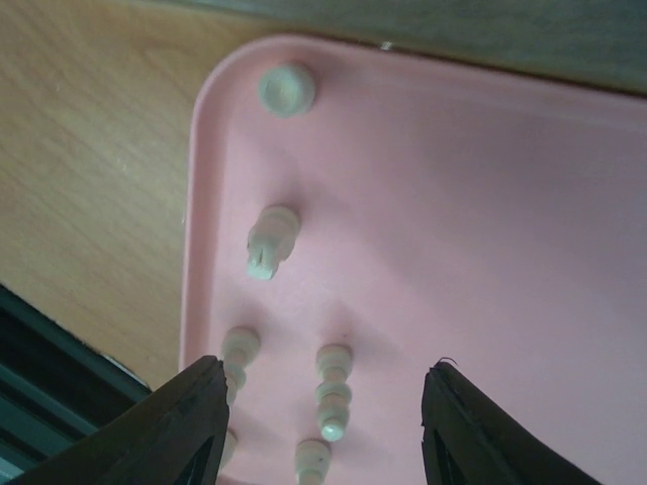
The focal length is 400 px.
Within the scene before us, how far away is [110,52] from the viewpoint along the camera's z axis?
0.141 meters

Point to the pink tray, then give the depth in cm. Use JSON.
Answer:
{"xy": [505, 232], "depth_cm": 15.4}

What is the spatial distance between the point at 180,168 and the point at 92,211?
4.4cm

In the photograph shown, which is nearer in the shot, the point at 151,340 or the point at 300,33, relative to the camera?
the point at 300,33

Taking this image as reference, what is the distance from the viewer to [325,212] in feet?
0.508

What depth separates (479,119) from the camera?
5.49 inches

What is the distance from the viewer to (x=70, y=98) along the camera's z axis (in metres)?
0.147

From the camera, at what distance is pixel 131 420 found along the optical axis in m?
0.063

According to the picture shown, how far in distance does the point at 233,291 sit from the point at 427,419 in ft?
0.329

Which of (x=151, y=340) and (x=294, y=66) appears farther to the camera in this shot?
(x=151, y=340)

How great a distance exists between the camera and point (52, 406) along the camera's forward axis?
20.2cm

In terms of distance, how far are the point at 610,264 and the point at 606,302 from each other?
0.057ft

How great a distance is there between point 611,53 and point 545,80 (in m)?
0.017

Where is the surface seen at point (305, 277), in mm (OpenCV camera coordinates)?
(-8, 15, 165)

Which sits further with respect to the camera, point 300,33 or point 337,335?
point 337,335

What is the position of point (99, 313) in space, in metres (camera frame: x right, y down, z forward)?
(-0.102, 0.033, 0.179)

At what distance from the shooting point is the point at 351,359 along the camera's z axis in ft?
0.580

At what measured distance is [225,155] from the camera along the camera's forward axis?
0.148 m
